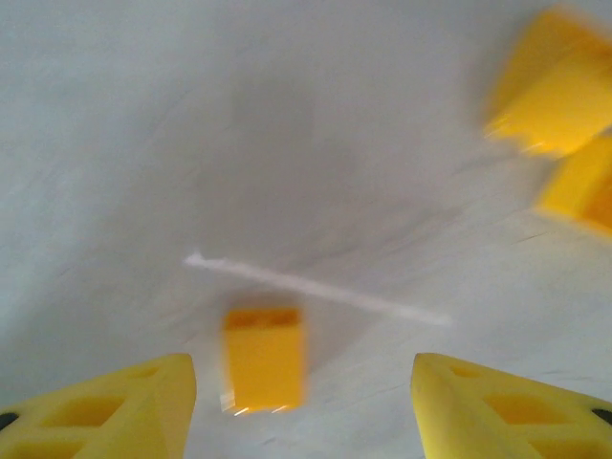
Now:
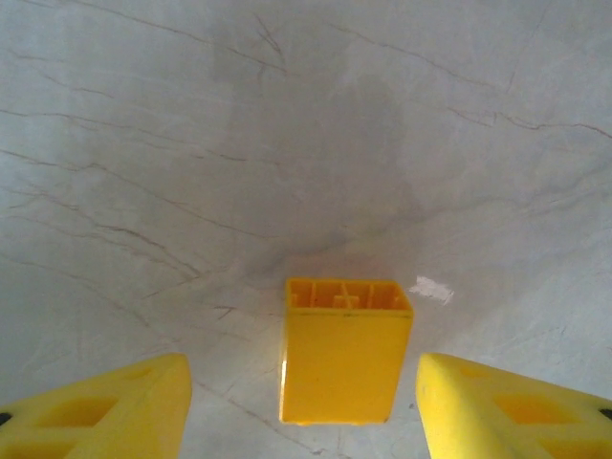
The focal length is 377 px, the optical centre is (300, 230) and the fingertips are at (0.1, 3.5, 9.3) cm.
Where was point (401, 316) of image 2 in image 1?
[300, 328]
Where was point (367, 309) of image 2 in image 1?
[277, 324]
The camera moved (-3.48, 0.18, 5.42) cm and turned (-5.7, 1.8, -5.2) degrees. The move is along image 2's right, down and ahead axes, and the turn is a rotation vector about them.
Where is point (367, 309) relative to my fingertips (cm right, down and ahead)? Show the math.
In image 1: (277, 324)
Lens distortion: small
Without the rotation = (277, 324) rotated by (5.7, -1.8, 5.2) degrees = (259, 282)
Parallax in x = 259 − 367 = -108 px
Pixels from centre = 259 − 300 = -41 px
Depth = (focal length × move right − pixels from centre × move ahead) ÷ parallax = (377 × (-3.48) − (-41) × 5.42) ÷ (-108) = (-1311.96 − (-222.22)) ÷ (-108) = -1089.74 ÷ (-108) = 10.1 cm
Right of the camera = (x − centre x) × depth ÷ focal length = (367 − 300) × 10.1 ÷ 377 = 1.8 cm
Down from the camera = (y − centre y) × depth ÷ focal length = (309 − 230) × 10.1 ÷ 377 = 2.1 cm
Offset = (right, down, depth) − fingertips = (1.8, 2.1, 10.1) − (0.1, 3.5, 9.3) = (1.7, -1.4, 0.8) cm
If I closed now, would that point be between the fingertips? maybe
